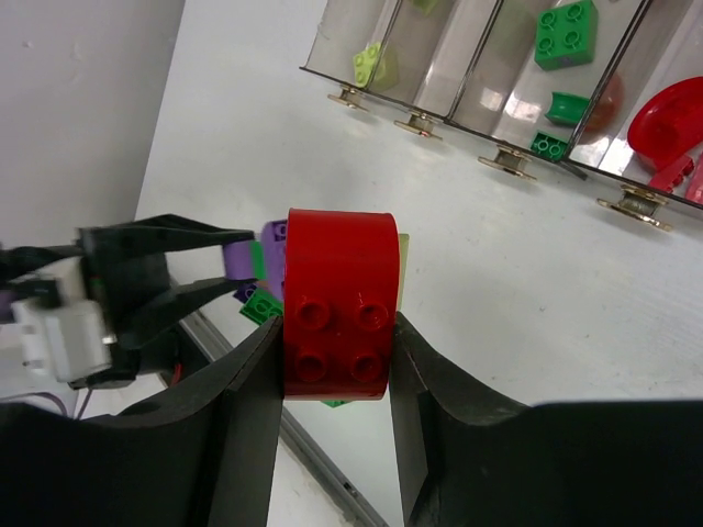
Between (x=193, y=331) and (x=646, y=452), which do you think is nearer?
(x=646, y=452)

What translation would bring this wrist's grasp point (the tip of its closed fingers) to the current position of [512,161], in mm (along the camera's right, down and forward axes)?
(107, -86, 129)

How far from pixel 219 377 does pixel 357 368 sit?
0.046 metres

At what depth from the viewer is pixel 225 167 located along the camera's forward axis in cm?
56.4

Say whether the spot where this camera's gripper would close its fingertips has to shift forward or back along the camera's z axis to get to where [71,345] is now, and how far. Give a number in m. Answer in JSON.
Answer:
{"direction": "forward", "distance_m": 0.084}

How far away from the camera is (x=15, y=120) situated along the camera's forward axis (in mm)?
639

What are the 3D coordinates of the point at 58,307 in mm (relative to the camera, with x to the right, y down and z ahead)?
(-161, 23, 234)

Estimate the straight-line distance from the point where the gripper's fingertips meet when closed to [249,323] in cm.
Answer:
39.7

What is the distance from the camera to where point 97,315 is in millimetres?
246

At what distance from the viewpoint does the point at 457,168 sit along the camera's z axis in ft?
1.129

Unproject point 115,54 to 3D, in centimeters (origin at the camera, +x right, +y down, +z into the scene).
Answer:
(-38.1, -34.0, 68.8)

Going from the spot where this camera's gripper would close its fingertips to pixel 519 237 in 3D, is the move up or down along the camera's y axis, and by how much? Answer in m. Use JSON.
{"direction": "up", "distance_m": 0.040}

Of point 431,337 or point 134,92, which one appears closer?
point 431,337

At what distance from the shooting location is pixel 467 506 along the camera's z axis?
0.181 ft

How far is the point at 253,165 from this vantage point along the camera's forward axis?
20.61 inches

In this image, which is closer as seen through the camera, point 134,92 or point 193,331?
point 193,331

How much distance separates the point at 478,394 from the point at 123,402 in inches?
32.59

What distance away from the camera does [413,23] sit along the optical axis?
1.222ft

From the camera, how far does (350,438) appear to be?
41.5cm

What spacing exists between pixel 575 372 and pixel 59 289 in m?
0.317

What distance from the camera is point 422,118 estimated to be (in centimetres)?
32.5

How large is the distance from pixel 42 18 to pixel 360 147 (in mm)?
544

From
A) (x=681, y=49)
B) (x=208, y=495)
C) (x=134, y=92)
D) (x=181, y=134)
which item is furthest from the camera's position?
(x=134, y=92)

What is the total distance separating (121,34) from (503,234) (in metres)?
0.691

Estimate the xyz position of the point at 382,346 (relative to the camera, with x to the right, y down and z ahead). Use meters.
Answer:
(0.008, 0.023, 0.125)

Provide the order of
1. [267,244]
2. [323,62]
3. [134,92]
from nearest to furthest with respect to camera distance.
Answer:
1. [267,244]
2. [323,62]
3. [134,92]

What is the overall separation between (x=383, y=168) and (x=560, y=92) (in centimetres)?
16.0
